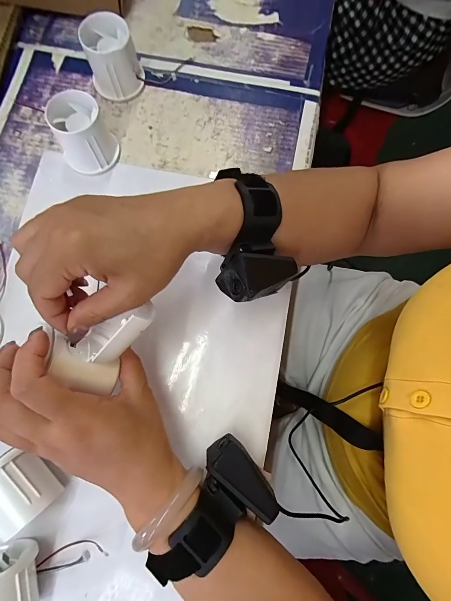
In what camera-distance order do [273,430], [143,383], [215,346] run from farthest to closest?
[273,430] → [215,346] → [143,383]

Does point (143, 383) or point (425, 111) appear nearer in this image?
point (143, 383)

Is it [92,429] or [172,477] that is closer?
[92,429]

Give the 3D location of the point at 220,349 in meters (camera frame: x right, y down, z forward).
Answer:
(-0.005, 0.052, 0.291)

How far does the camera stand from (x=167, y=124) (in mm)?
363

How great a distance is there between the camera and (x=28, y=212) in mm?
328

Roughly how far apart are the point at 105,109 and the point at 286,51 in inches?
8.92

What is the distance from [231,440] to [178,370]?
0.085 metres

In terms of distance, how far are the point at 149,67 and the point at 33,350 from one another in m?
0.364

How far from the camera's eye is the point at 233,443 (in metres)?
0.227

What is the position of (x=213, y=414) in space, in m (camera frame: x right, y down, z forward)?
(-0.011, 0.110, 0.270)

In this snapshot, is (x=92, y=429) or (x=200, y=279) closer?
(x=92, y=429)

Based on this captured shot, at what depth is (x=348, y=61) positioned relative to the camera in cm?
63.4

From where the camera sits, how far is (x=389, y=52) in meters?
0.611

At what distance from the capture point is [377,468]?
30.4 centimetres

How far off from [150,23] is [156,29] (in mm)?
13

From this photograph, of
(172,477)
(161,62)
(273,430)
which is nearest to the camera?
(172,477)

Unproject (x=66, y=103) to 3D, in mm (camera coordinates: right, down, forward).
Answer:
(-156, -188, 313)

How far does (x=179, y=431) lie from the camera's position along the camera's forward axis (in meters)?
0.263

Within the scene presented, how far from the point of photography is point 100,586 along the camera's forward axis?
22.8 centimetres

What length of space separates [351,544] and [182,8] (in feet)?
2.399

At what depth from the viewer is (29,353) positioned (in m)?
0.180

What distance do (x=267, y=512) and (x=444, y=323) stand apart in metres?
0.192
